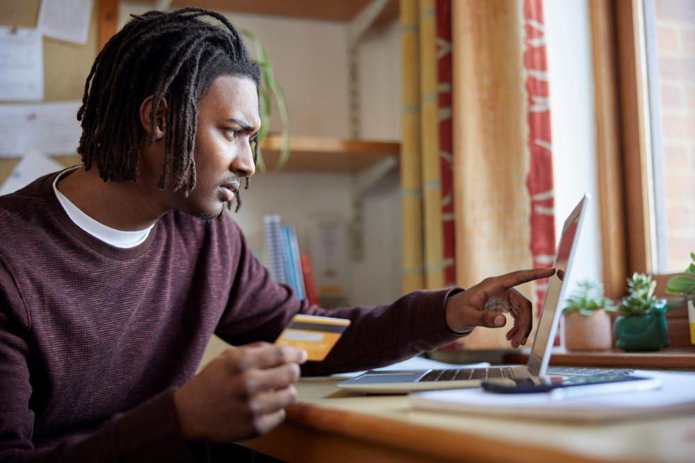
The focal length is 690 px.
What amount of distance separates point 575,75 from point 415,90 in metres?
0.39

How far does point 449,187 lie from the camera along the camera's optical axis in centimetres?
159

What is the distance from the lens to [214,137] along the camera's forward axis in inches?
42.2

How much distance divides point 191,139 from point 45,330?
344 millimetres

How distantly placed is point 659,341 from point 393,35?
1332mm

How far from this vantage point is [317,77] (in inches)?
85.3

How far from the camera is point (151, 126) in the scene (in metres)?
1.04

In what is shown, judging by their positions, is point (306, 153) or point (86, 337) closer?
point (86, 337)

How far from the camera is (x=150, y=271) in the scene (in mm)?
1087

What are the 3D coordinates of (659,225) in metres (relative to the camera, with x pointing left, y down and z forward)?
(-0.68, -0.01, 1.48)

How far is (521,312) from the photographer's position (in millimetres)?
1012

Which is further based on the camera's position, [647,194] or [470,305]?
[647,194]

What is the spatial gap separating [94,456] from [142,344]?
0.38 metres

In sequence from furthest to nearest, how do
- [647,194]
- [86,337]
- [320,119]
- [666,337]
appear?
[320,119]
[647,194]
[666,337]
[86,337]

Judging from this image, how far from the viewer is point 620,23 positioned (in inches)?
61.2

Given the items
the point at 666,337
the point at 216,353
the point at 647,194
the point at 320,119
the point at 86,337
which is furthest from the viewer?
the point at 320,119

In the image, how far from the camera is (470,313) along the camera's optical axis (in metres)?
1.02

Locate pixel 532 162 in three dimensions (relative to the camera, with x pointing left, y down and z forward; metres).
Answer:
(-0.39, -0.14, 1.43)

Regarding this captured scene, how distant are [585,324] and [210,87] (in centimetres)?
79

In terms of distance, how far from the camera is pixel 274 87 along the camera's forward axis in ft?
5.89

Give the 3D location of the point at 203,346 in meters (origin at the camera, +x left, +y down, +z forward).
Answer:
(0.24, 0.19, 1.16)

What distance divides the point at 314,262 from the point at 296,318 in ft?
4.29

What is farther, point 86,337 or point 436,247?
point 436,247
